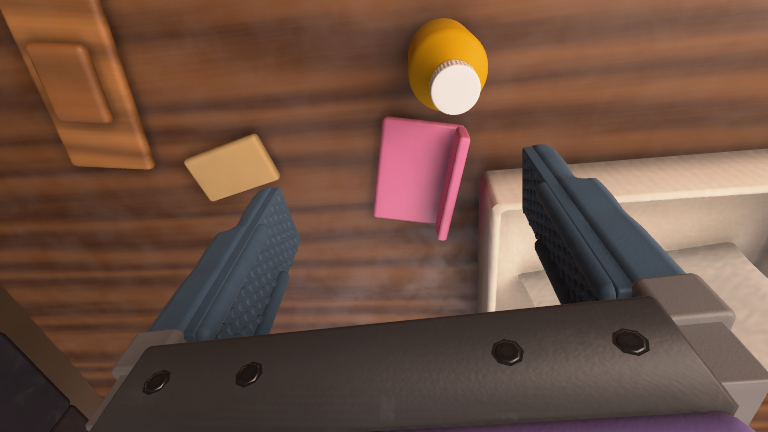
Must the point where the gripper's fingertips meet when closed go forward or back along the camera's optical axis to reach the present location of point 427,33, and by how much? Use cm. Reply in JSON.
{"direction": "forward", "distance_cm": 14.7}

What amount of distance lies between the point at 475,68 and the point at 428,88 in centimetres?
3.7

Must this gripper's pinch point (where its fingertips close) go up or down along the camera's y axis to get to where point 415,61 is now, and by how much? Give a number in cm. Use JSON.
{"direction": "up", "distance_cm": 11.3}

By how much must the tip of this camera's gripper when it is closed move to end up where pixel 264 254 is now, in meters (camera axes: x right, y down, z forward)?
(-0.048, 0.021, -0.023)

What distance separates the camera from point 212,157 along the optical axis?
1.423 feet

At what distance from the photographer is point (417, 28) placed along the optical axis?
361 mm

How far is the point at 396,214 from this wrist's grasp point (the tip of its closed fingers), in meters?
0.312

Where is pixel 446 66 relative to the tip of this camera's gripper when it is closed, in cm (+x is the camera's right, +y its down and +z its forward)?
(3.4, -9.2, 9.6)

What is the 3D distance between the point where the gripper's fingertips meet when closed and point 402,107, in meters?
0.273

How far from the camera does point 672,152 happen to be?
16.32 inches

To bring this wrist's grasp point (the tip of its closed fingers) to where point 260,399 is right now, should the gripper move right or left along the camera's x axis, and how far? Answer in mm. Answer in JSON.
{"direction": "left", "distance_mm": 27}

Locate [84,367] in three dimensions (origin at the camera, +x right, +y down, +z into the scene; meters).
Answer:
(-0.554, 0.280, 0.695)

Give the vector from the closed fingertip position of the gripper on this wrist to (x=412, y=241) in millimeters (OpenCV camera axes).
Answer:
(31, 41, 346)

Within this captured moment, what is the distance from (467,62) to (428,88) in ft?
0.109

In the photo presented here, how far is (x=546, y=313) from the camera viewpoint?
0.063m

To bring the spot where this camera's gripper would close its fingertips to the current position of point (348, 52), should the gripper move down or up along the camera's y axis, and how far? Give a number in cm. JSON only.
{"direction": "up", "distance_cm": 15.6}

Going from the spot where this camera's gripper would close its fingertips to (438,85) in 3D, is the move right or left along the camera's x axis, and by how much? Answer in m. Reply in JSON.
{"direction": "right", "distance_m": 0.030}

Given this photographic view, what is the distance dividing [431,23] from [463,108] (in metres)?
0.123

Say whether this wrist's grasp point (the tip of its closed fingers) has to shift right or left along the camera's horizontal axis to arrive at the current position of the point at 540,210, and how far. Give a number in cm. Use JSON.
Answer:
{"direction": "right", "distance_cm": 4.4}

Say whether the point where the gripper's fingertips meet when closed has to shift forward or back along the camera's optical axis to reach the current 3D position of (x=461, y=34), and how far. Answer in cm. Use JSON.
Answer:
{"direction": "forward", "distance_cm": 12.9}
